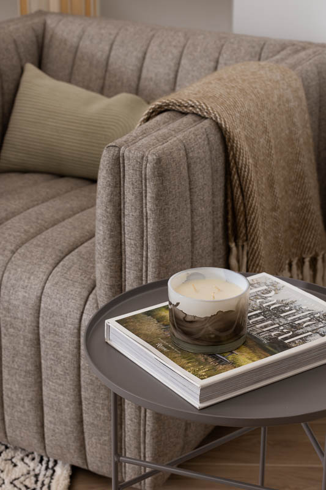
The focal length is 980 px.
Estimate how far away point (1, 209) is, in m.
2.133
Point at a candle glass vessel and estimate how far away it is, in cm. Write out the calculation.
Position in the image: (208, 313)
Endpoints: (206, 267), (210, 353)
Size in the image = √((210 - 206)² + (353 - 267)²) = 86 px
Actual size ≈ 11.6 cm
Distance = focal length × actual size / size in the image = 980 × 11.6 / 86 = 132.2 cm
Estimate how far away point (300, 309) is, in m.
1.419
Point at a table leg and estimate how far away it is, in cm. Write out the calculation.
Position in the image: (263, 454)
Endpoints: (261, 486), (264, 427)
Size in the image = √((264 - 261)² + (486 - 427)²) = 59 px
Actual size ≈ 10.3 cm
Distance = focal length × actual size / size in the image = 980 × 10.3 / 59 = 171.1 cm
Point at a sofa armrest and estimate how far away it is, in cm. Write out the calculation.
Position in the image: (160, 203)
Endpoints: (103, 302), (195, 115)
Size in the image = √((195 - 103)² + (302 - 115)²) = 208 px
Actual size ≈ 36.0 cm
Distance = focal length × actual size / size in the image = 980 × 36.0 / 208 = 169.6 cm
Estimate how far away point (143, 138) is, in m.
1.691
